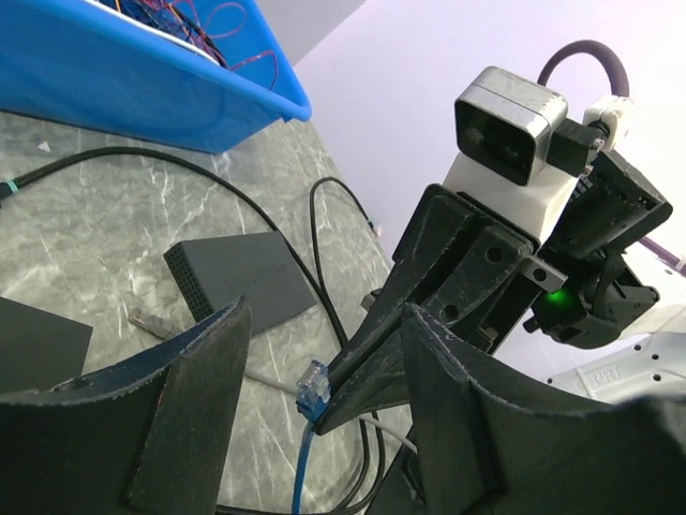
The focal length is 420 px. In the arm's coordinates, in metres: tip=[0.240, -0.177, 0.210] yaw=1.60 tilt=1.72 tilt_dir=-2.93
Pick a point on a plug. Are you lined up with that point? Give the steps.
Plug: at (311, 387)
Going straight down, the gripper lands at: (53, 476)
Gap right in the image ~ 0.019 m
Gap up in the image ~ -0.013 m (as if seen from straight overhead; perspective puts the point's pixel above the landing spot)
Image right, in the arm's axes = (cos(yaw), sin(yaw)) = (cos(1.60), sin(1.60)) = (-0.029, 1.000)
Image up, in the arm's axes = (-sin(yaw), cos(yaw)) = (-1.000, -0.029)
Move = gap right * image right + gap up * image up = 0.019 * (-0.029, 1.000) + (-0.013) * (-1.000, -0.029) = (0.012, 0.019) m
New position = tip + move = (0.240, -0.177) + (0.012, 0.019) = (0.252, -0.158) m
Length of the move = sqrt(0.012**2 + 0.019**2) = 0.022 m
Lined up (within 0.02 m)? 0.022 >= 0.02, so no
